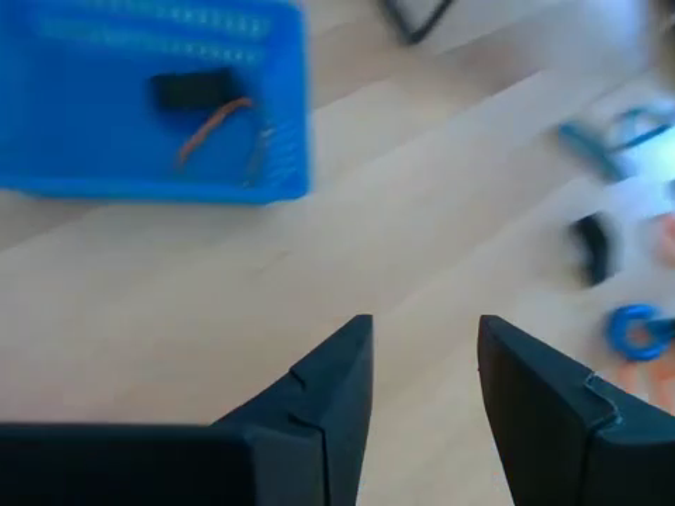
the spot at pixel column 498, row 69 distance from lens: 14.4 in
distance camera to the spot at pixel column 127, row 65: 11.0 in
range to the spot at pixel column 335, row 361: 3.1 in
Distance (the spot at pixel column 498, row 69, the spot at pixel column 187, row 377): 12.9 in
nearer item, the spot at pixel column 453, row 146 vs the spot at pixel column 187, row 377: the spot at pixel column 187, row 377
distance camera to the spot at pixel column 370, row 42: 13.2 in
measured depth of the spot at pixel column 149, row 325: 10.3 in
